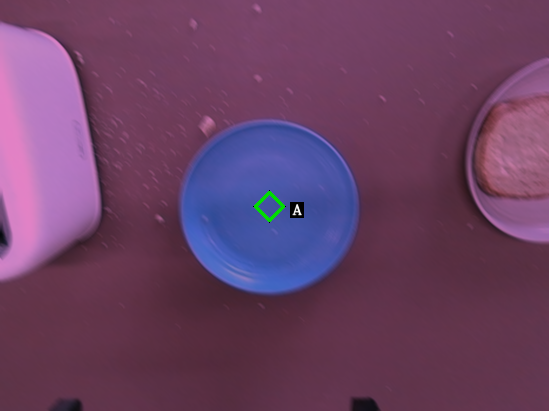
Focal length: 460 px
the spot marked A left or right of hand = right
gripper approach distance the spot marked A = 36.9 cm
